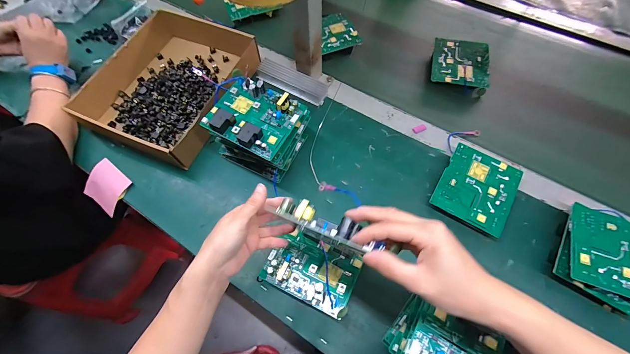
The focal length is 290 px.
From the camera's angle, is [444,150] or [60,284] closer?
[444,150]

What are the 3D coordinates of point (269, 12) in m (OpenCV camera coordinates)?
(-0.113, -0.411, 0.717)

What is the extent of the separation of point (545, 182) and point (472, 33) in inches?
16.68

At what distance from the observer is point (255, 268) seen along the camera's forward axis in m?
0.451

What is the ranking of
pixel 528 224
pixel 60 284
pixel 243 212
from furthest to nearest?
pixel 60 284, pixel 528 224, pixel 243 212

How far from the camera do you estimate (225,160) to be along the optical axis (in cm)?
53.8

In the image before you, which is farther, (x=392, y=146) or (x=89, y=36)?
(x=89, y=36)

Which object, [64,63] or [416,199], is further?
[64,63]

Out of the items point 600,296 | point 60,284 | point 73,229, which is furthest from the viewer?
point 60,284

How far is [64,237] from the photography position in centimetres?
65.3

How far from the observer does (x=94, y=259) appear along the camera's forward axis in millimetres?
1107

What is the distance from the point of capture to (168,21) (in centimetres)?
64.6

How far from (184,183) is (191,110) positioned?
5.96 inches

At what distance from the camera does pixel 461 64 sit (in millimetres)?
597

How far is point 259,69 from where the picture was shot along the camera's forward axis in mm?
597

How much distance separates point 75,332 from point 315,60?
1.357 metres

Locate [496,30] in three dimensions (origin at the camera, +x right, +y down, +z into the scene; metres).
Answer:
(0.436, -0.352, 0.689)

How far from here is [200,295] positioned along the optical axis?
288 millimetres

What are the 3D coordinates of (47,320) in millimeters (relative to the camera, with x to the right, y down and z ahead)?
(-1003, 538, 1075)

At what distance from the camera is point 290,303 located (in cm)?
43.6

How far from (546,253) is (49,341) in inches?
60.46

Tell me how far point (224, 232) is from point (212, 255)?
0.026 m

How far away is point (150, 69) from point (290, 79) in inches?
12.64
